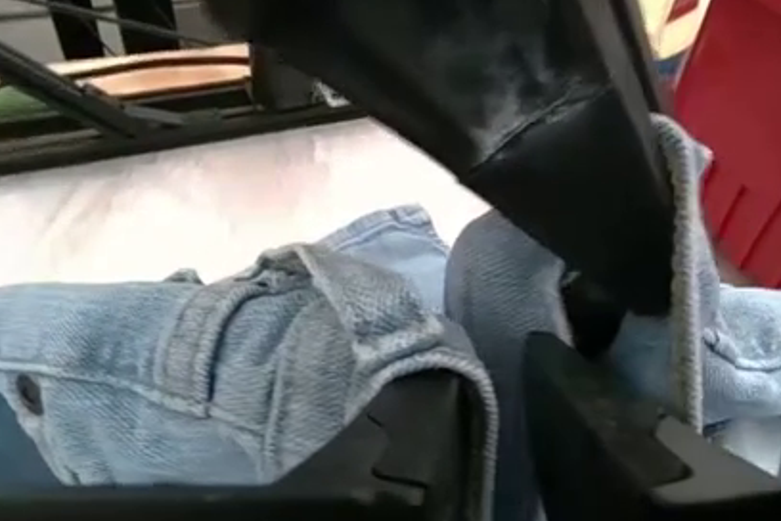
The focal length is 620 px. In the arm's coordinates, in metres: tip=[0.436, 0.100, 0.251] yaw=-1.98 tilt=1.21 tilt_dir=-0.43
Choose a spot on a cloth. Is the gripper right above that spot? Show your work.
Cloth: at (69, 384)
Spot straight below the gripper: (493, 361)
Offset right in the picture: about -0.080 m
Offset up in the picture: about 0.003 m
Picture right, in the arm's axes = (cos(yaw), sin(yaw)) = (cos(-1.98), sin(-1.98)) = (-0.398, -0.917)
Picture up, in the arm's axes = (-sin(yaw), cos(yaw)) = (0.917, -0.398)
Move = offset right * picture right + offset up * picture up = -0.080 * (-0.398, -0.917) + 0.003 * (0.917, -0.398) = (0.035, 0.072) m
Goal = tip + move = (0.436, 0.100) + (0.035, 0.072) = (0.471, 0.172) m
Distance to move = sqrt(0.035^2 + 0.072^2) = 0.080 m
Lined up (within 0.02 m)? 0.080 >= 0.02, so no
